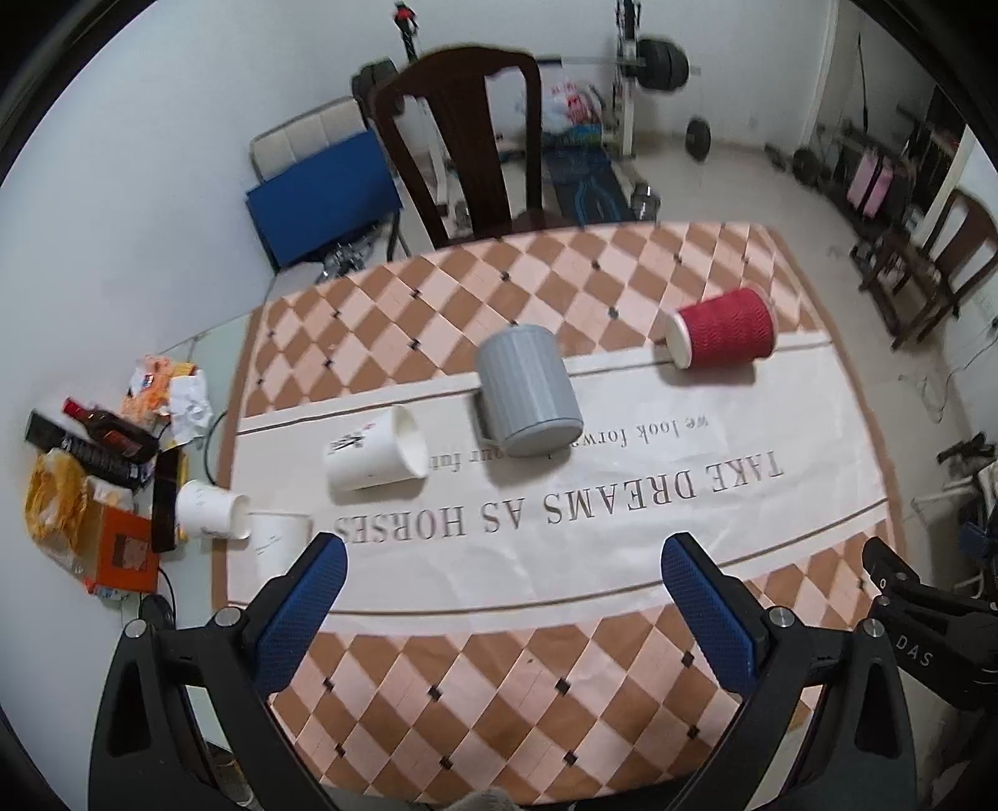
Query: Using screen coordinates where y increases downward, is the dy needed to move a cursor from the white paper cup at pixel <386, 451> to the red ribbed paper cup at pixel <733, 327> negative or positive?
Result: negative
Query: After a horizontal flip of this frame, like a selfie preview, where would the red ribbed paper cup at pixel <733, 327> appear: left or right?
Result: left
Query: Going sideways from the right border of the picture to the red ribbed paper cup at pixel <733, 327>, would the path cross the grey mug's horizontal position?
Result: no
